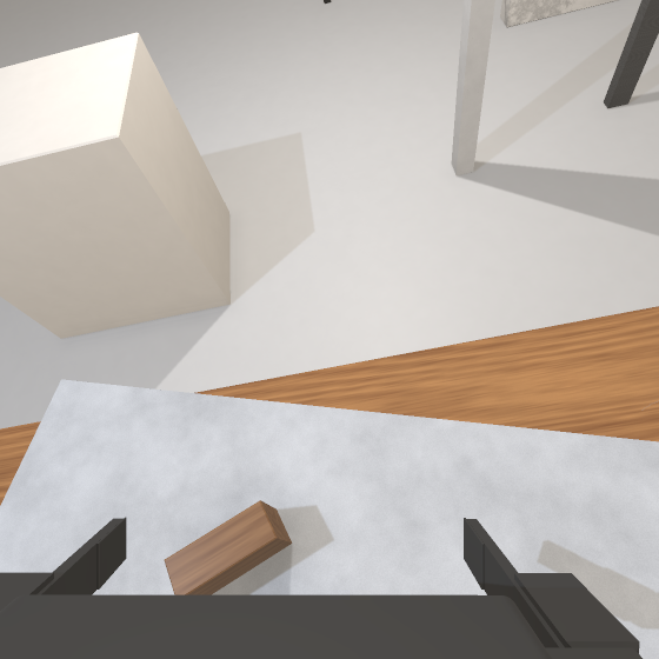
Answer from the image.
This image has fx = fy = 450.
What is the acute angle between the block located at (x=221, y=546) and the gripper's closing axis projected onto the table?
about 29°
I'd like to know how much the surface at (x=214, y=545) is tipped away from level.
about 0°
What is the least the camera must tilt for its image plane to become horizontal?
about 31°
